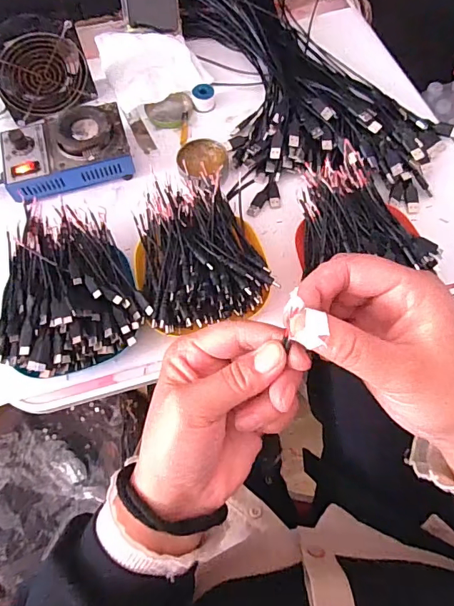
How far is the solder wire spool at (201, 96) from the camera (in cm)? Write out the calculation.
Endpoints: (203, 83), (203, 112)
Real span ~ 4.0 cm
Apparent span = 112 - 83 = 29 px
Focal length ~ 440 px
Distance from the camera = focal length * real span / apparent span = 440 * 4.0 / 29 = 60.7 cm
